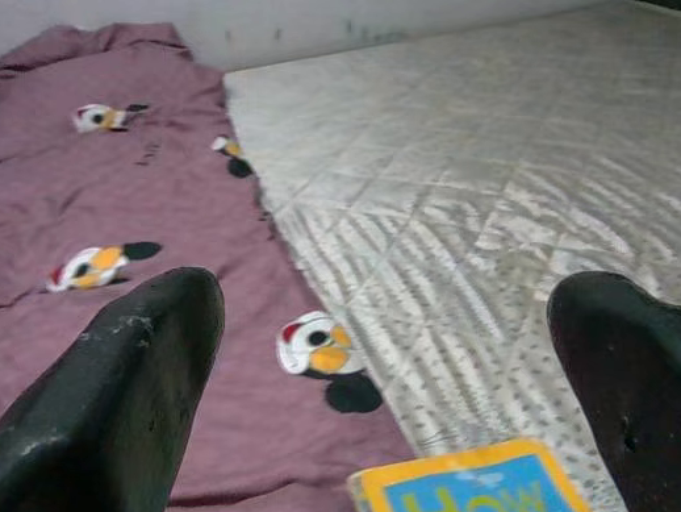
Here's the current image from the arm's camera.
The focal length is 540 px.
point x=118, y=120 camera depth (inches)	39.5
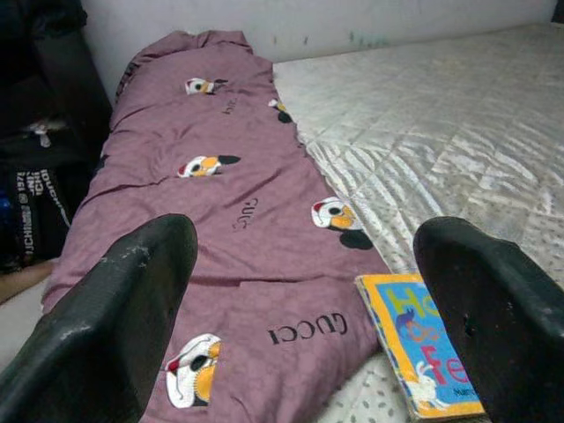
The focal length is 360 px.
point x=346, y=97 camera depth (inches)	40.7
